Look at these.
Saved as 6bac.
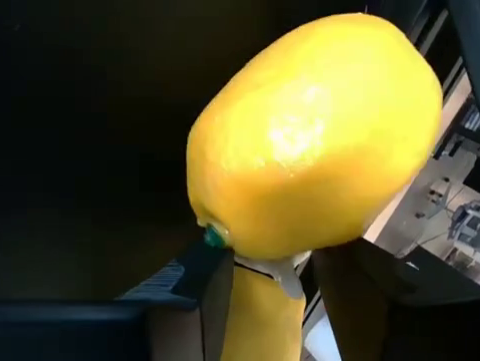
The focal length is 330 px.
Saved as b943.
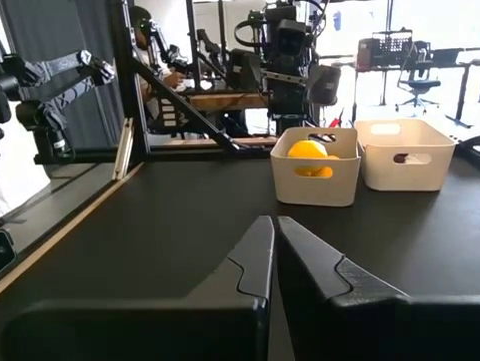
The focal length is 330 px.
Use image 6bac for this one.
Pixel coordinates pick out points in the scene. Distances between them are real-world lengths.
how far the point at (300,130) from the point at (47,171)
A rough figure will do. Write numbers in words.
six centimetres

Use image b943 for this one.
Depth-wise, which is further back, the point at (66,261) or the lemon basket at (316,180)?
the lemon basket at (316,180)

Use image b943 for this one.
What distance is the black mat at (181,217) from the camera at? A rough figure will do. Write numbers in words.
fifty-two centimetres

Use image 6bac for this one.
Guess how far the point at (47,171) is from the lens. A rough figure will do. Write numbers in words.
seven centimetres

